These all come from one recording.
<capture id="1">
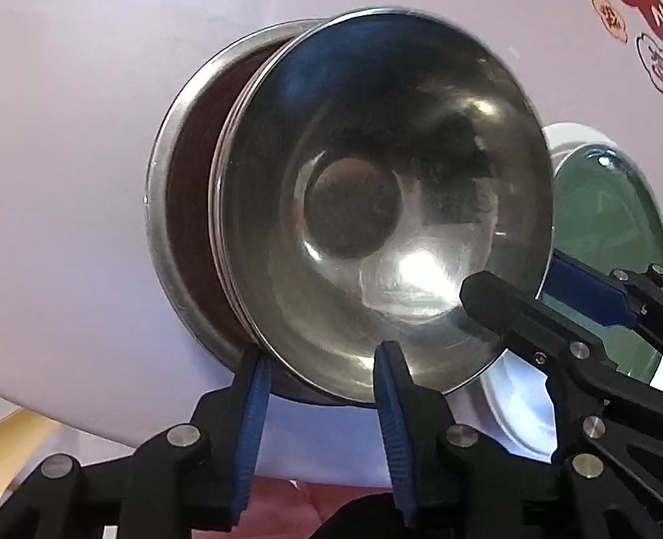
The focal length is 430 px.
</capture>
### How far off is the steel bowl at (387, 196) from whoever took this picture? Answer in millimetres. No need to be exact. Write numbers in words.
one hundred sixty-three millimetres

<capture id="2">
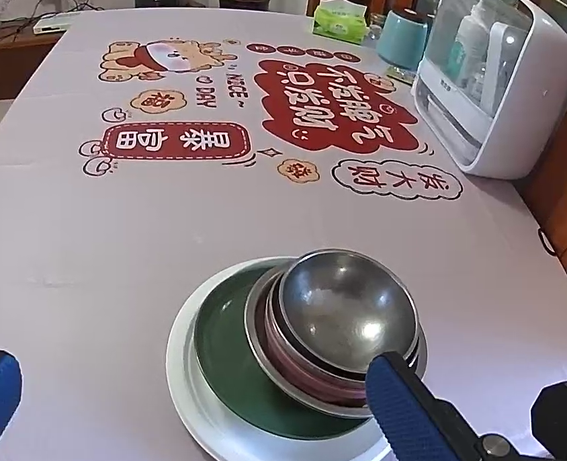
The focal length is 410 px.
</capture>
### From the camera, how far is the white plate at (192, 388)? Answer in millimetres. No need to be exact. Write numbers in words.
three hundred thirteen millimetres

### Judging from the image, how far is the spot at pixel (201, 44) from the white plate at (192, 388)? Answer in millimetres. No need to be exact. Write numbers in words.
seven hundred sixty-one millimetres

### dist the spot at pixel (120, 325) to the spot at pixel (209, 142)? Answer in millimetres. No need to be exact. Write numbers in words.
three hundred fourteen millimetres

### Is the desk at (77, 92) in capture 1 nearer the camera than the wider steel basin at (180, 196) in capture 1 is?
no

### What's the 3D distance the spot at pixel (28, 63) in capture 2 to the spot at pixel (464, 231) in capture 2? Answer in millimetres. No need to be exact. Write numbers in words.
two thousand one hundred sixty-five millimetres

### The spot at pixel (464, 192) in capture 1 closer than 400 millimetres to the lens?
yes

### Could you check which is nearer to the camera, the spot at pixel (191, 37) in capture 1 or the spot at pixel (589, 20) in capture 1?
the spot at pixel (191, 37) in capture 1

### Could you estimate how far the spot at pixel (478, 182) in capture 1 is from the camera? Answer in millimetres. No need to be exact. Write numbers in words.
one hundred fifty-eight millimetres

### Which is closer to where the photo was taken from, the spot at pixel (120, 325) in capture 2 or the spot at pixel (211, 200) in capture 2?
the spot at pixel (120, 325) in capture 2

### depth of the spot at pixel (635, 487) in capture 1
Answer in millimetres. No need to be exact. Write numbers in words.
sixty-five millimetres

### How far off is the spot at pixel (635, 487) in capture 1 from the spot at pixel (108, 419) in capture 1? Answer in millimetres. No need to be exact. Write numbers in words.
one hundred ninety millimetres

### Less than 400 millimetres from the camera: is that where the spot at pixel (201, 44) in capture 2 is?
no

